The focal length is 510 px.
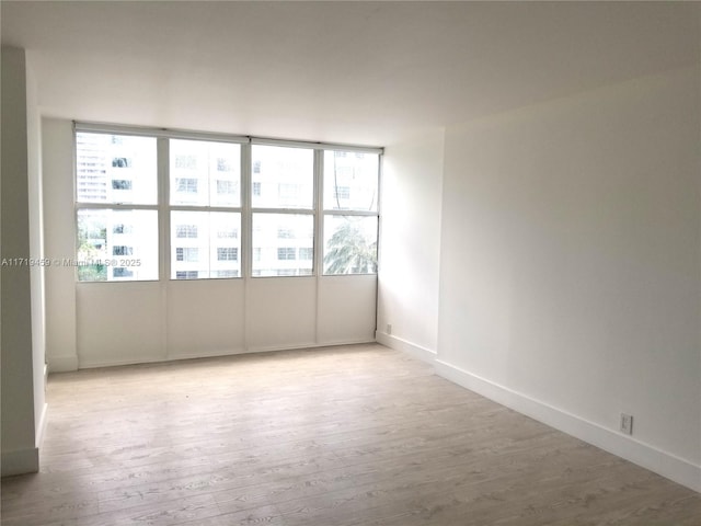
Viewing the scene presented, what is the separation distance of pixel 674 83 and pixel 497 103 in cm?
122

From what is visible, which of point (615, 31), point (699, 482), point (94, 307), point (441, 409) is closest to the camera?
point (615, 31)

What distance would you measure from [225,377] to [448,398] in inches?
84.1

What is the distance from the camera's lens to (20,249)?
2.95 m

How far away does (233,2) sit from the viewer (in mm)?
2238

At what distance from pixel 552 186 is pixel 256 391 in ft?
9.83

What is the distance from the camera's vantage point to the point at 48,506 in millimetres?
2664

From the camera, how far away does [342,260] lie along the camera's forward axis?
6418 millimetres

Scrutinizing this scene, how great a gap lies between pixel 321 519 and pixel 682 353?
2.26m

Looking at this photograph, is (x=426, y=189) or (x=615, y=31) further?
(x=426, y=189)

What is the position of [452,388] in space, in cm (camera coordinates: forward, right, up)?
(475, 95, -116)

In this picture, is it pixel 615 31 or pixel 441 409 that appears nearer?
pixel 615 31

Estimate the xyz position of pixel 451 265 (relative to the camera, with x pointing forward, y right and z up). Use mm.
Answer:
(4980, 983, -27)

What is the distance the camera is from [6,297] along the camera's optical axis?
2963mm

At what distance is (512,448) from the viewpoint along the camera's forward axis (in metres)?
3.48

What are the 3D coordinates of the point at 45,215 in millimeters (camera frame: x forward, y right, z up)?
(4922, -2925, 457)

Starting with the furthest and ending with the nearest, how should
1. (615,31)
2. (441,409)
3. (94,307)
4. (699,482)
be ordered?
1. (94,307)
2. (441,409)
3. (699,482)
4. (615,31)

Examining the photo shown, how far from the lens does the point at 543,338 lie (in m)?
3.94

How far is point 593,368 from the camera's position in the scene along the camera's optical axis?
11.6 ft

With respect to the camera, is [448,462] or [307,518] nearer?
[307,518]

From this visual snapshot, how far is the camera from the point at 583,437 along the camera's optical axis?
142 inches

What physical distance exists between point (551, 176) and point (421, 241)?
6.53ft

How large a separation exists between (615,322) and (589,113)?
143 centimetres
